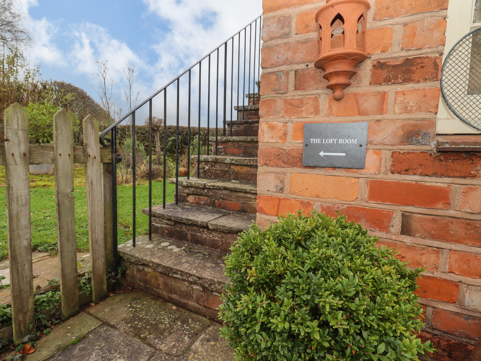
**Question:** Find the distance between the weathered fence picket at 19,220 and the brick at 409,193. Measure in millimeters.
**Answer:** Just about 1297 millimetres.

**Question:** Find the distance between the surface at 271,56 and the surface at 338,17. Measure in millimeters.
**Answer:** Just about 249 millimetres.

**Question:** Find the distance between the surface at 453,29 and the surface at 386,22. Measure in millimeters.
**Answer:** Just about 202 millimetres.

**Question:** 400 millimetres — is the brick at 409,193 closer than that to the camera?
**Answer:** Nope

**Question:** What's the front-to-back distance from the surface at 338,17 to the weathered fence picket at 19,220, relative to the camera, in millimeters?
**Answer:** The gap is 174 millimetres.

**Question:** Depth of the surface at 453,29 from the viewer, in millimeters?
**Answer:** I'd estimate 872 millimetres.

